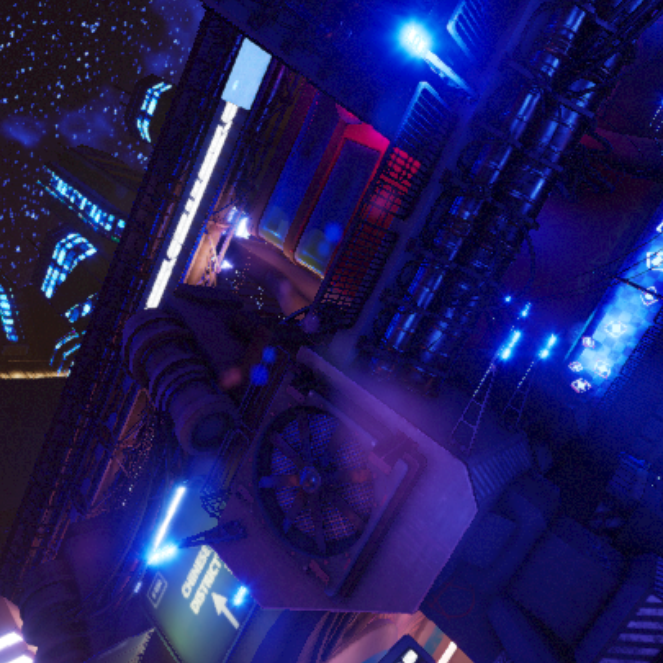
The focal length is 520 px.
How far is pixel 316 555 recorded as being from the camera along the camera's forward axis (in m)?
13.8

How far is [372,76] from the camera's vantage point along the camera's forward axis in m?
16.8

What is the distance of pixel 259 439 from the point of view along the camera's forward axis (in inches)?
581

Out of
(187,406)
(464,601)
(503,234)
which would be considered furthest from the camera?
(187,406)

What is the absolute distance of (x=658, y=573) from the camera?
1413 cm

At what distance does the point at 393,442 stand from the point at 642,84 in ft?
109

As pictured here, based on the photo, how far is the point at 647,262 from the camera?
92.2 ft

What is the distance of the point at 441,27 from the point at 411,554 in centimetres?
1343

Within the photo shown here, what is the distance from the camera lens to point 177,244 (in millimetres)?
46228

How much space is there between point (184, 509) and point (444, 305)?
1585cm

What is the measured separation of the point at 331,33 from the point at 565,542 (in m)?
15.8

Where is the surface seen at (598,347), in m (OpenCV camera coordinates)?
(14.23, 0.78, 29.31)

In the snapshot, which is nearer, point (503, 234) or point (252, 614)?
point (503, 234)

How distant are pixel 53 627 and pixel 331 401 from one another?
2414 centimetres

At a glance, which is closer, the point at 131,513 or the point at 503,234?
the point at 503,234

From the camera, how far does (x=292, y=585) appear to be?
1514 centimetres

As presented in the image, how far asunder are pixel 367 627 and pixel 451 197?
96.2 ft

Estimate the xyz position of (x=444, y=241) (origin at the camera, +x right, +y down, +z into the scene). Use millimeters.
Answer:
(3075, -2521, 14591)

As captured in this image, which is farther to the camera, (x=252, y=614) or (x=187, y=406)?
(x=252, y=614)

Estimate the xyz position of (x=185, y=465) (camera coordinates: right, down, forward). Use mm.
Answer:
(-7177, 6495, 25534)

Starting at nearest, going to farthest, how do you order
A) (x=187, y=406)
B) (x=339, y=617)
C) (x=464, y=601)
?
(x=464, y=601)
(x=187, y=406)
(x=339, y=617)

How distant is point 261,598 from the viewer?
51.6 feet

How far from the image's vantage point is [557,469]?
23.8 m
